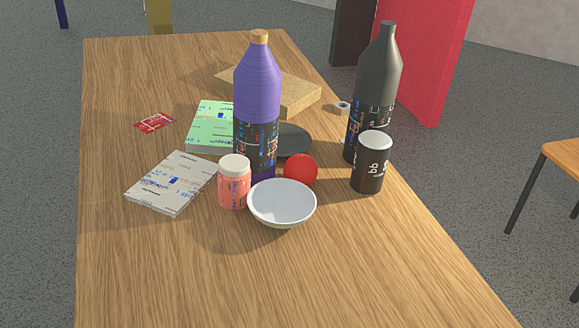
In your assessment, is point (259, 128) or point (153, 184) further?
point (153, 184)

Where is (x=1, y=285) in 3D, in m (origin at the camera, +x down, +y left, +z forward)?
(0.431, 1.023, 1.707)

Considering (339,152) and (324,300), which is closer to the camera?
(324,300)

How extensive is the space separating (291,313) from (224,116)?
1.806ft

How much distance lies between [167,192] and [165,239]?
11.6 cm

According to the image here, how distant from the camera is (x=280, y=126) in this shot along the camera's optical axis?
3.730 feet

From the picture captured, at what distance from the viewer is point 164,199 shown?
908 mm

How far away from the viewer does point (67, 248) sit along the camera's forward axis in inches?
73.46

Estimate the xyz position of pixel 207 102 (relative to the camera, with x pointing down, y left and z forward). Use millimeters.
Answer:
(-153, 203, 1187)

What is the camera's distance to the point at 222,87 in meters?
1.274

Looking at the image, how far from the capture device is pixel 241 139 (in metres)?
0.905

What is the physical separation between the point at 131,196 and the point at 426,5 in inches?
87.64

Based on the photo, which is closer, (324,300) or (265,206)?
(324,300)

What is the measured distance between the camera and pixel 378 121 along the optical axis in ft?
3.223

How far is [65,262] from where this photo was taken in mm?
1811

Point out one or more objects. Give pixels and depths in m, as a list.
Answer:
- bottle (257,107): 0.855 m
- bowl (281,202): 0.934 m
- card (154,123): 1.134 m

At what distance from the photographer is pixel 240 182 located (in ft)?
2.852

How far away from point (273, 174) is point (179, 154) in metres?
0.211
